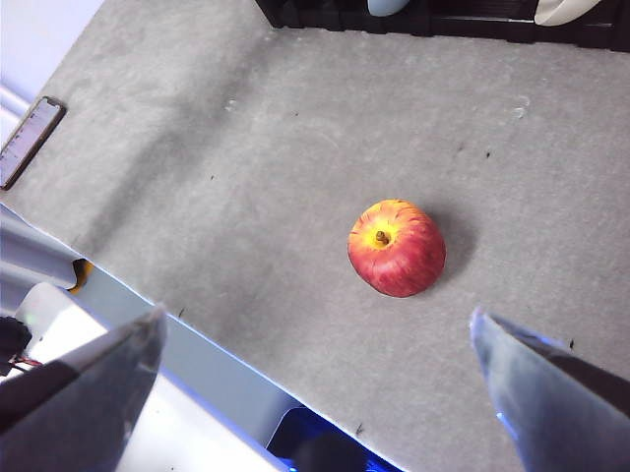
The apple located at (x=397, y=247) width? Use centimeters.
~7.4 centimetres.

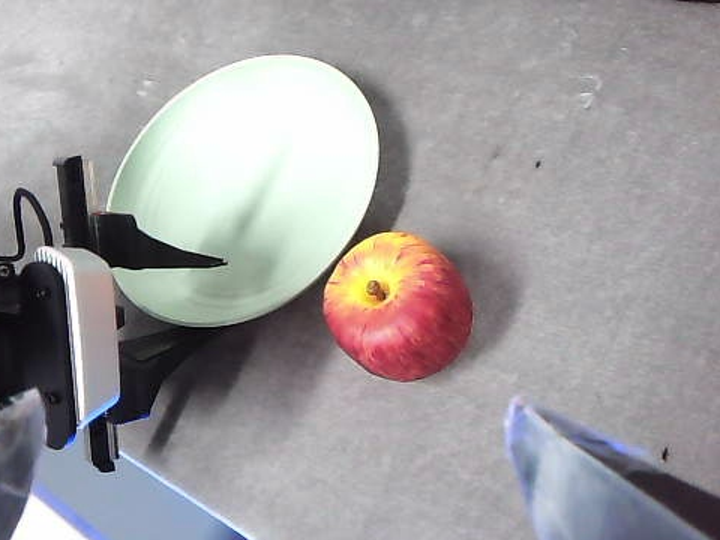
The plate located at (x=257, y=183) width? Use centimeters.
~20.1 centimetres.

